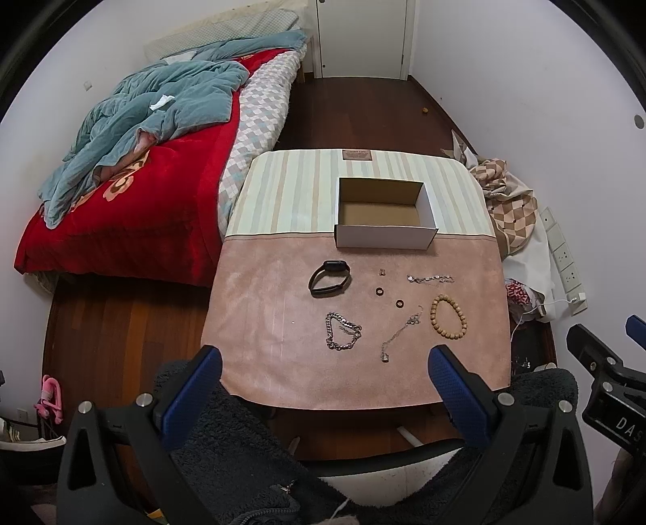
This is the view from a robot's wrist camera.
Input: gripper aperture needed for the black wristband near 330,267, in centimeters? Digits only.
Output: 7.1
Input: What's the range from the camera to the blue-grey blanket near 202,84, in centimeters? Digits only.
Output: 63.5
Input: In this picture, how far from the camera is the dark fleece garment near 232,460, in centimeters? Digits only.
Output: 24.8
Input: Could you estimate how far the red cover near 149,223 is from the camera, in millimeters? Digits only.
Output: 522
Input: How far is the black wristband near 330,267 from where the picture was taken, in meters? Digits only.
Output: 0.434
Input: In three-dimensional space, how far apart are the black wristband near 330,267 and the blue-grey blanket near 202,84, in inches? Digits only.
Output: 33.8
